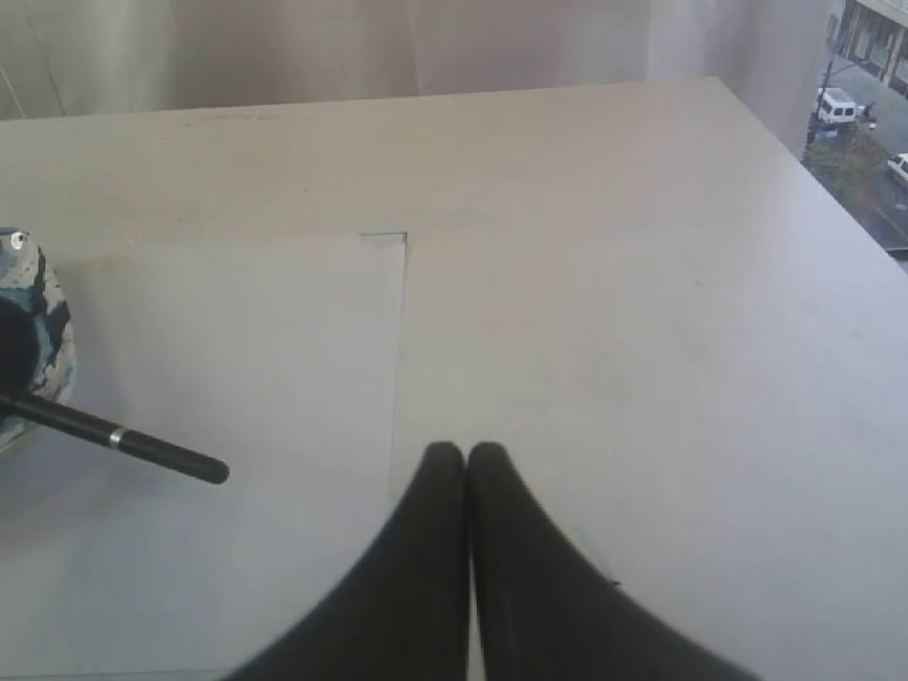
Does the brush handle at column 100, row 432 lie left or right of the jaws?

Left, as far as I can tell.

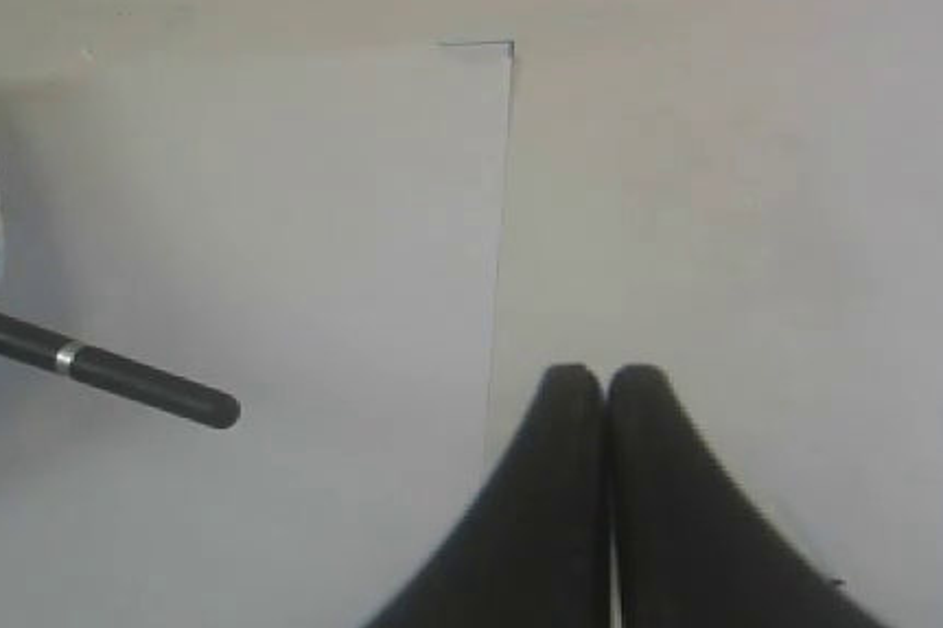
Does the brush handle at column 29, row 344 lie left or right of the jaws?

Left, as far as I can tell.

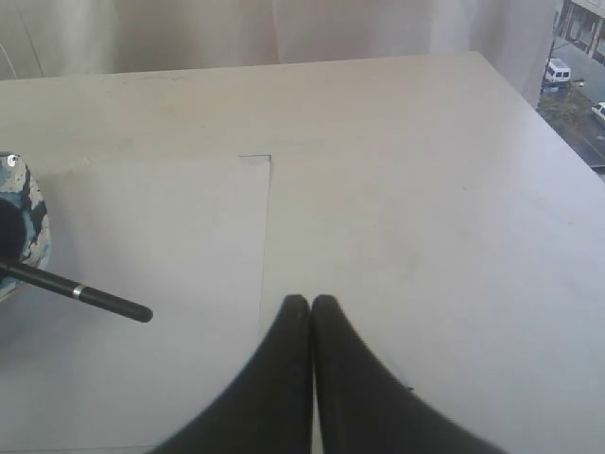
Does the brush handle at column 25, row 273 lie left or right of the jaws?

Left, as far as I can tell.

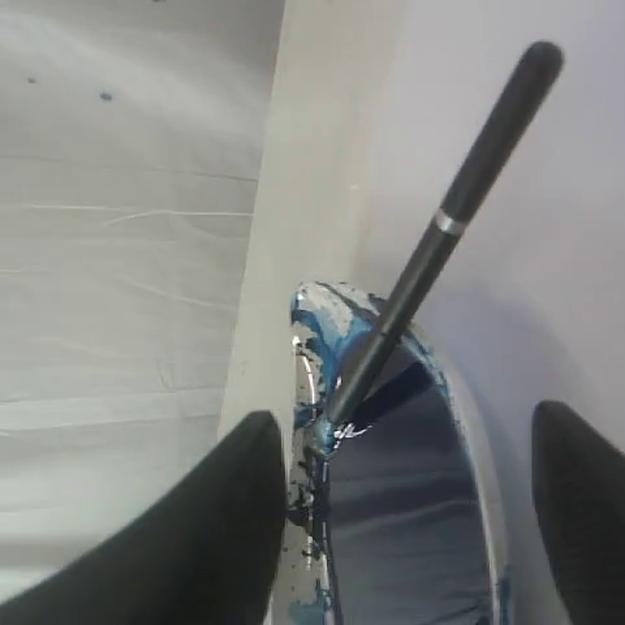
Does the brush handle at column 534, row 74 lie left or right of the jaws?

Right, as far as I can tell.

